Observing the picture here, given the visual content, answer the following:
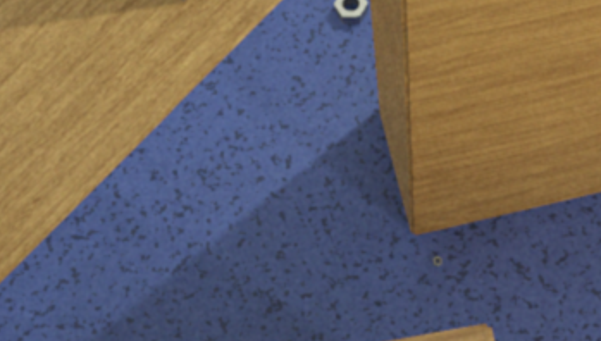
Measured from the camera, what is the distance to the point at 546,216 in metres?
1.413

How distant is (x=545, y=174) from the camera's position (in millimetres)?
1330

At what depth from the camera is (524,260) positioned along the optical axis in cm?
139.4

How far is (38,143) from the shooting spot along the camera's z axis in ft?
7.706
